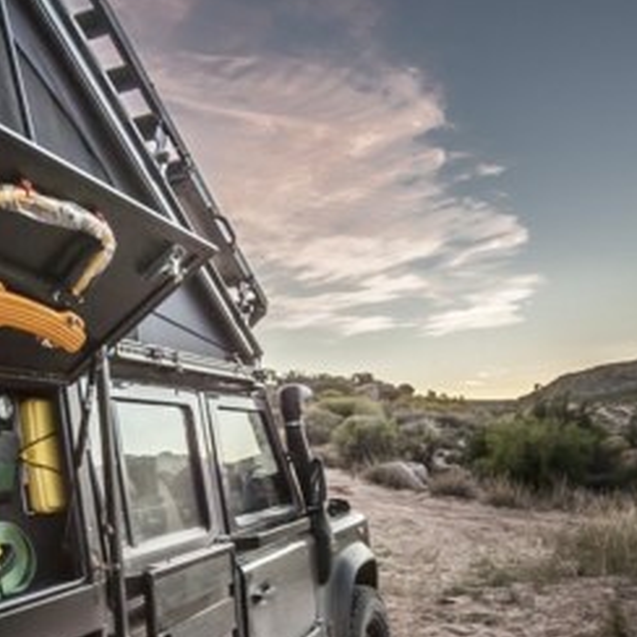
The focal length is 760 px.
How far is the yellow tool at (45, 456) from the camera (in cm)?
239.3
